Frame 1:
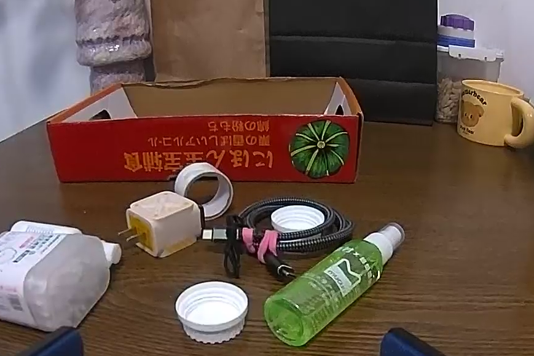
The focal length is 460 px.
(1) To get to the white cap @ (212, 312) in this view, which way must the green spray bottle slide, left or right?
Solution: left
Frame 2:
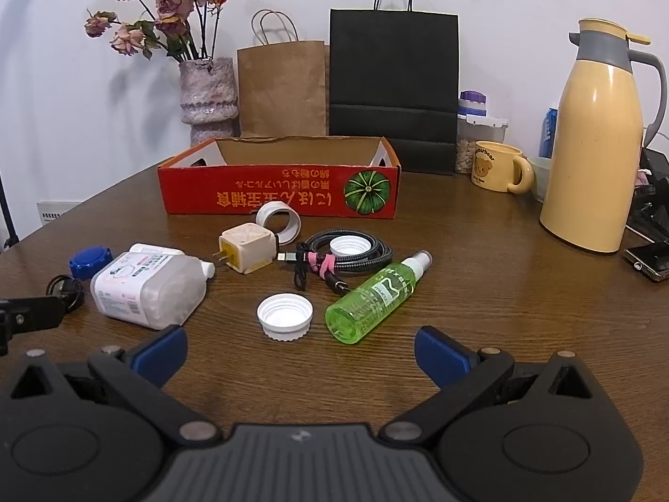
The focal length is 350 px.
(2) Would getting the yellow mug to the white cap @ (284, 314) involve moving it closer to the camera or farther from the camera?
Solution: closer
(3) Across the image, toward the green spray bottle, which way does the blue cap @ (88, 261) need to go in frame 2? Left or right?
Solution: right
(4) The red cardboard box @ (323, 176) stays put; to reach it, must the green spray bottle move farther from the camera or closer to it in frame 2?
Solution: farther
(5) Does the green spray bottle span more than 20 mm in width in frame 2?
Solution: yes
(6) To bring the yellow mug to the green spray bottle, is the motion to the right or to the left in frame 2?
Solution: left
